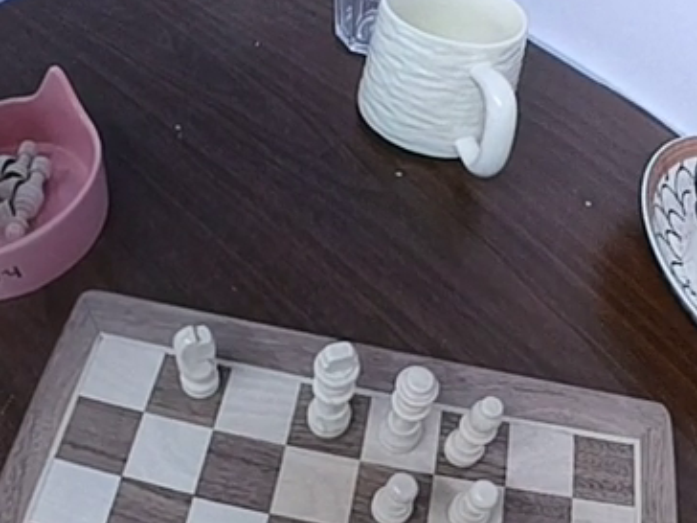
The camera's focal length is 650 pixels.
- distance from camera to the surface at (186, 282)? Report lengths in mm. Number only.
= 330
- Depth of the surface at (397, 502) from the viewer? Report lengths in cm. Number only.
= 22
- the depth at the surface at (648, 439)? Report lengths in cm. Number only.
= 27
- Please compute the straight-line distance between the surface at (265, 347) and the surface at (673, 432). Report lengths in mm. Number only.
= 212
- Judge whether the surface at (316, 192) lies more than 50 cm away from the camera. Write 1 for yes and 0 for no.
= 0
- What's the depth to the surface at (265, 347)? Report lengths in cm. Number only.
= 28
